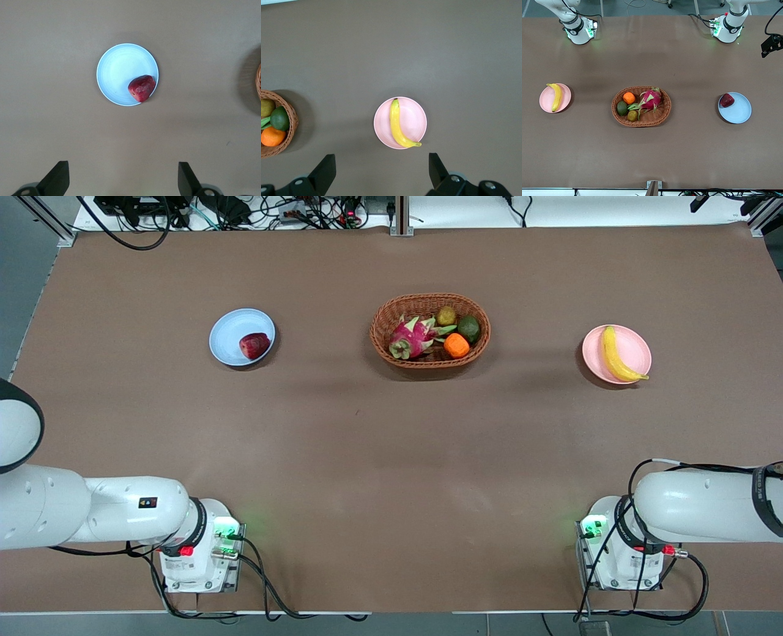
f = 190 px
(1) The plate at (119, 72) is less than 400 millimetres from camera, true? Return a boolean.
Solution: false
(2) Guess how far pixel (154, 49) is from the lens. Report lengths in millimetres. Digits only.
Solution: 596
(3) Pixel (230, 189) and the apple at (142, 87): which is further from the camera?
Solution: pixel (230, 189)
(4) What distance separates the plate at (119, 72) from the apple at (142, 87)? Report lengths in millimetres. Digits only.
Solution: 103
